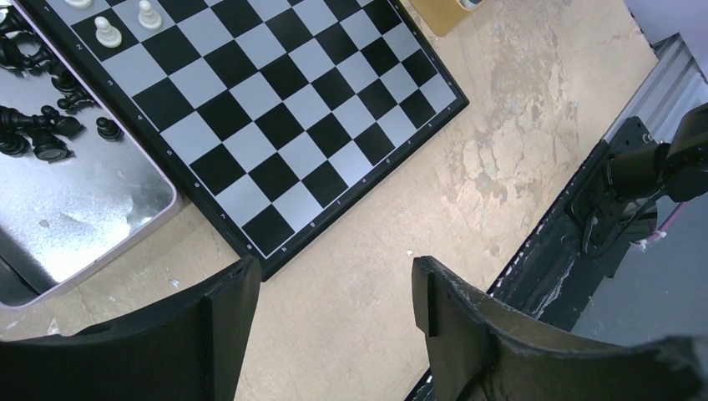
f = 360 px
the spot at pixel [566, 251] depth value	0.432 meters
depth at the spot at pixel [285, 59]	0.316 meters
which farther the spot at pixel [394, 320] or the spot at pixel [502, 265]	The spot at pixel [502, 265]
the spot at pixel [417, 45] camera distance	0.370 meters
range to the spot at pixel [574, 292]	0.425 meters
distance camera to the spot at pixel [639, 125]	0.503 meters
